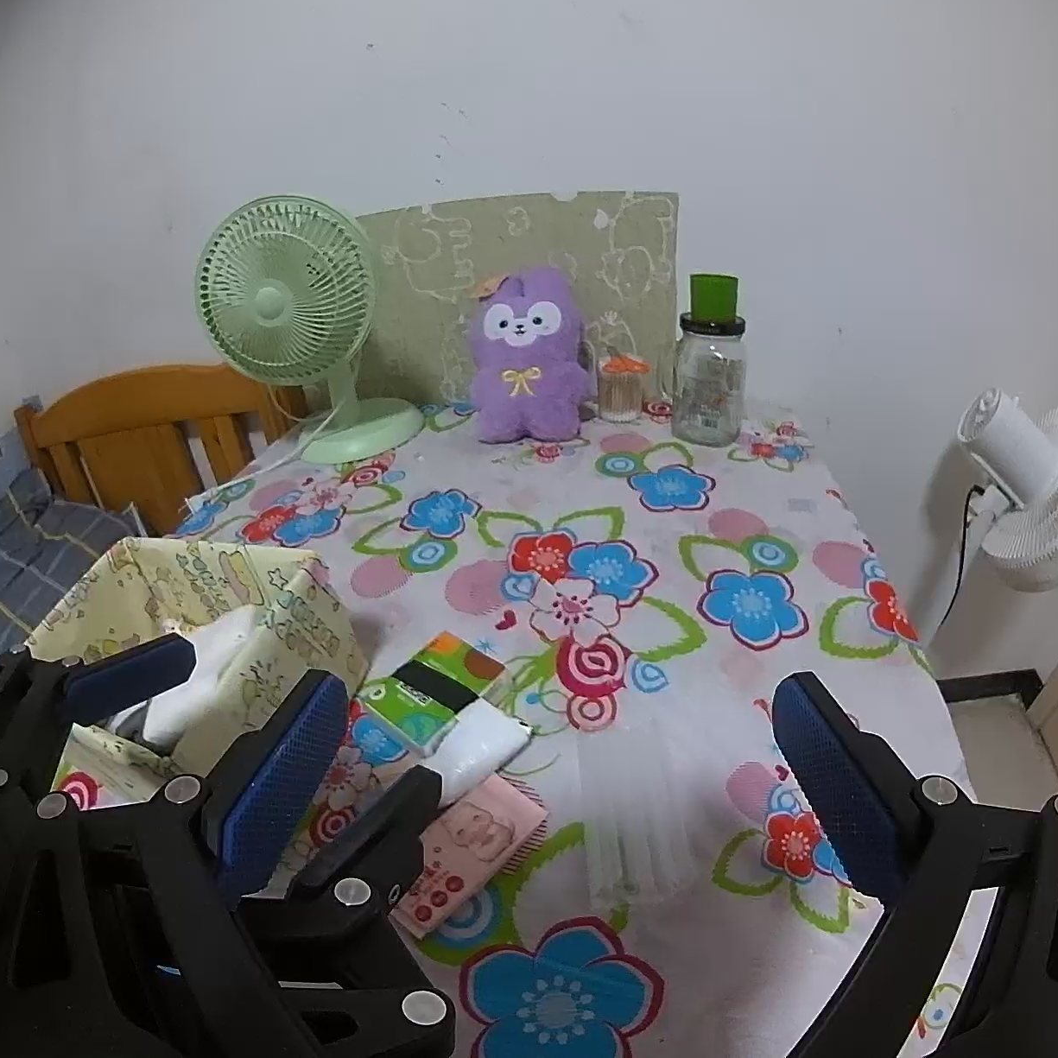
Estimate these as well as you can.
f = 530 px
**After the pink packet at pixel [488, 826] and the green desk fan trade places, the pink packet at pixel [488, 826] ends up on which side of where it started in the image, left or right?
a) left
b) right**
a)

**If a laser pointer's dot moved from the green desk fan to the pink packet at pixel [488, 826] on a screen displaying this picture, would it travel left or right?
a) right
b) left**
a)

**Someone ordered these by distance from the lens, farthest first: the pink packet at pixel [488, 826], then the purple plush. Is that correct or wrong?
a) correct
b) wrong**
b)

